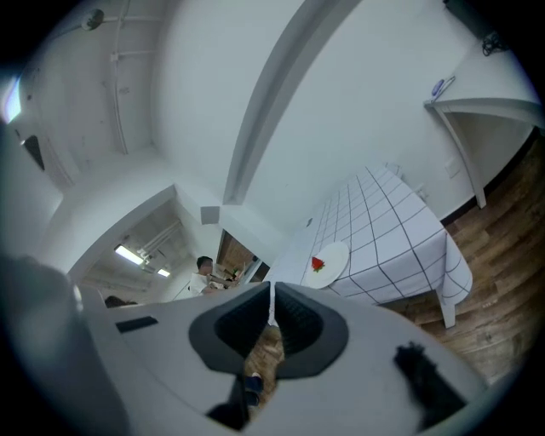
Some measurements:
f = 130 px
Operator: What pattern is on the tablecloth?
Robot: It is white with a grid of dark lines.
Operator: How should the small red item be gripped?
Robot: Gently, without squeezing it.
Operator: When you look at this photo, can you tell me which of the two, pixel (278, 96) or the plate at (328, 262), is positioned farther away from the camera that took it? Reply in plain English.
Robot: Pixel (278, 96).
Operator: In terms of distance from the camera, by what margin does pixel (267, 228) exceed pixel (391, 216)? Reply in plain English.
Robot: About 106.5 centimetres.
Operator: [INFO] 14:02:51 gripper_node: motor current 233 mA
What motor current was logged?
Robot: The logged motor current was 233 mA.
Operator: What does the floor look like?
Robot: Brown wood-look planks.
